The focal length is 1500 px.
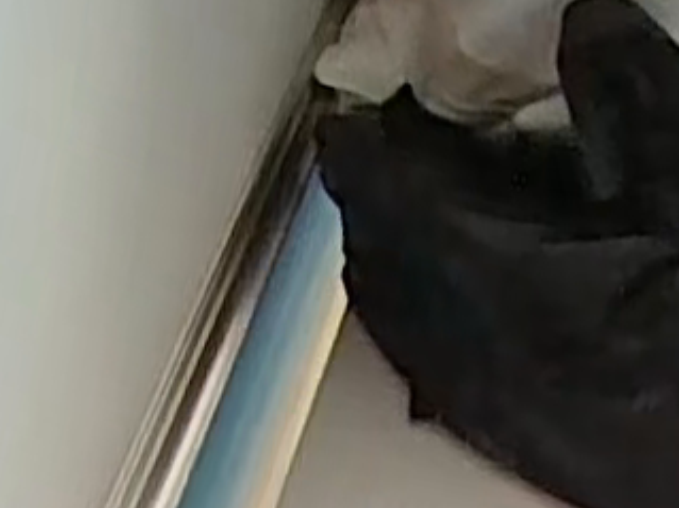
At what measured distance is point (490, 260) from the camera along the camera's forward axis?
66.0cm

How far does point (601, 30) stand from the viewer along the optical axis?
2.242 ft

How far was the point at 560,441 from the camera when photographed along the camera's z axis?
68.0 cm

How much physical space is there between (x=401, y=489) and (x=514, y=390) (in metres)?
0.083

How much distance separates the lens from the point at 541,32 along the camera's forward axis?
70.3cm

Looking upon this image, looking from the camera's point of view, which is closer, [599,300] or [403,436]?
[599,300]

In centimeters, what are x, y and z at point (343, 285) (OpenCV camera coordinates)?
(0.2, 1.7, 80.7)

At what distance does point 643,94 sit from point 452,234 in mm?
109

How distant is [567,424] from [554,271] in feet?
0.241

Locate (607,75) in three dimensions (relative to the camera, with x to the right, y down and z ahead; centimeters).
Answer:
(12.1, -8.1, 67.6)

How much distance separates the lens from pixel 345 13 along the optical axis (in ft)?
2.543

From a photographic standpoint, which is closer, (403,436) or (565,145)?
(565,145)

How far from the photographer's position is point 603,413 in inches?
26.24

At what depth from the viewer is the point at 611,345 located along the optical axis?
2.157 ft

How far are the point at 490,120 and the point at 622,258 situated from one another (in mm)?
129

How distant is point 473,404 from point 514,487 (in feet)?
0.147

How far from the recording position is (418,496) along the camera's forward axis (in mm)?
712

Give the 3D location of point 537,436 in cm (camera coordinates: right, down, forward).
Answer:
(9.1, 8.4, 68.3)

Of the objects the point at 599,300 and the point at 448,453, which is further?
the point at 448,453

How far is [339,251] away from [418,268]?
0.128 metres

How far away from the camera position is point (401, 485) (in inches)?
28.32
